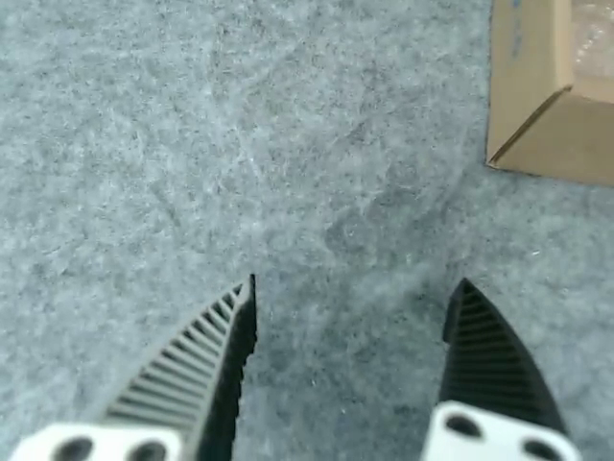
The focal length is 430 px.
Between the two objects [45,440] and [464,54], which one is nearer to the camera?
[45,440]

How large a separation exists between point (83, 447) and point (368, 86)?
161 millimetres

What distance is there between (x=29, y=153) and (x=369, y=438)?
0.171 meters

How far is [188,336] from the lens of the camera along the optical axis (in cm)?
10.7

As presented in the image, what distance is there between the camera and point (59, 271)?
163mm

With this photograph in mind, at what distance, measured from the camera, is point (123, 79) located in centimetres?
18.6

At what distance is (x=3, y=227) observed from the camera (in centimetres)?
16.8

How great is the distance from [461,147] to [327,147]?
0.054m

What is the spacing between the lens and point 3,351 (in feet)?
0.508

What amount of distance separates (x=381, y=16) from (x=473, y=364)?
6.32 inches

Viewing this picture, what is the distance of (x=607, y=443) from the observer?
140 mm

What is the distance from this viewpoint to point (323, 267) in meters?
0.160

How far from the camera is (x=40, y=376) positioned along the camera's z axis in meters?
0.152

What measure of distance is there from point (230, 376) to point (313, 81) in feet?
0.428

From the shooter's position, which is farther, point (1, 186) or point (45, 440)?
point (1, 186)

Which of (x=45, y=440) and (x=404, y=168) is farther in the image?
(x=404, y=168)

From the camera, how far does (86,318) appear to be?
15.8 cm

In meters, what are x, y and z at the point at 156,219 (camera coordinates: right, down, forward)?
(-0.058, -0.006, 0.167)

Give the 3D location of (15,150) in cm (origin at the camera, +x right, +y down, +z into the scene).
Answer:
(-11.9, -3.5, 17.8)

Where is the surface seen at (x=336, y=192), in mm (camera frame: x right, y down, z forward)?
(11, -17, 168)

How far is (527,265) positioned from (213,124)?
13.3 cm
